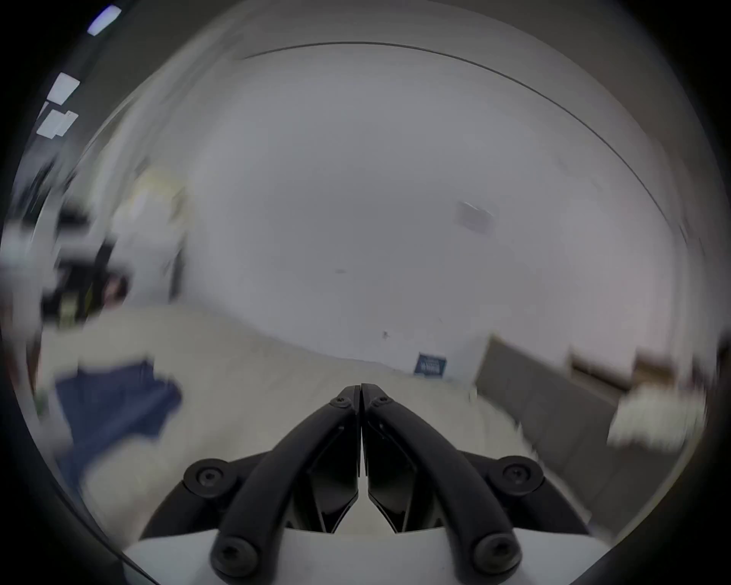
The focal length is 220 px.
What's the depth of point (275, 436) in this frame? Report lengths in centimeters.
48.3 centimeters from the camera.
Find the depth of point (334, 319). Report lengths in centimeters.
Point (334, 319) sits about 119.3 centimeters away.
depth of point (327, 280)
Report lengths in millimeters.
That's 1184 millimeters.
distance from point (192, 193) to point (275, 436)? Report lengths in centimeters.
About 168.3 centimeters.
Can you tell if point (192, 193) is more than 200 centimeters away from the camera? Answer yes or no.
no
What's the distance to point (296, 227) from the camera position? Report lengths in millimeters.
Maybe 1170 millimeters.
